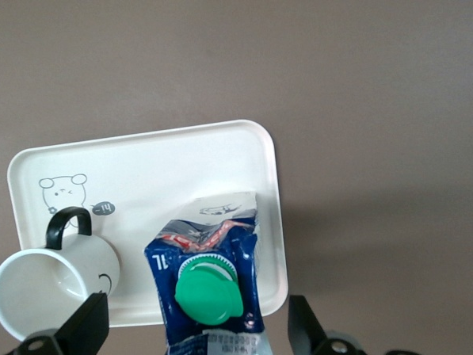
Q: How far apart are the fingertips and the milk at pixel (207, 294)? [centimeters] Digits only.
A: 2.2
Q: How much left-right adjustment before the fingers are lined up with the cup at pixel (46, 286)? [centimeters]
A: left: 18.6
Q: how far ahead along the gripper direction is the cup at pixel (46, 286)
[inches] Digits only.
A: 6.9
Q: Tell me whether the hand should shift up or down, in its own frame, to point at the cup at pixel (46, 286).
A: down
